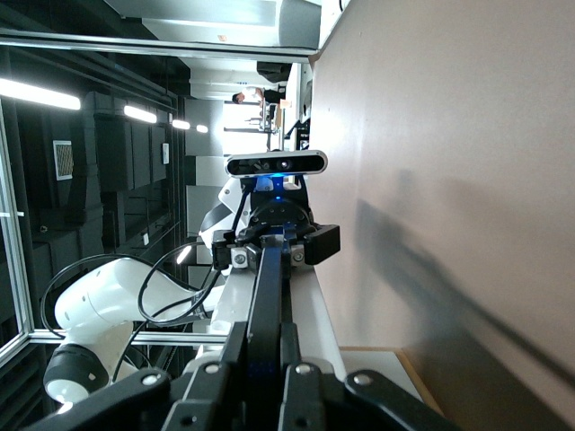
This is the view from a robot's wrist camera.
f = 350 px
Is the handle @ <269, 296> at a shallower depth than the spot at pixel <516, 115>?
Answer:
Yep
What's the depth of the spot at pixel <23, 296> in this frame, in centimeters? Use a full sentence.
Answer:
The distance from the camera to the spot at pixel <23, 296> is 141.7 centimeters.
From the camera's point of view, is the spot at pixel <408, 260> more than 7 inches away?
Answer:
Yep
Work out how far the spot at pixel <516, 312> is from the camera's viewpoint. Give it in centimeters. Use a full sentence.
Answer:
Along the camera's viewing axis, the spot at pixel <516, 312> is 22.7 centimeters out.
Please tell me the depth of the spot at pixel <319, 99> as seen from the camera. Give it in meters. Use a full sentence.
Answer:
The depth of the spot at pixel <319, 99> is 1.162 meters.
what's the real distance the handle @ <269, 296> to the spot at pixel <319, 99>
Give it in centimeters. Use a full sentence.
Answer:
In the real scene, the handle @ <269, 296> and the spot at pixel <319, 99> are separated by 108.4 centimeters, point to point.
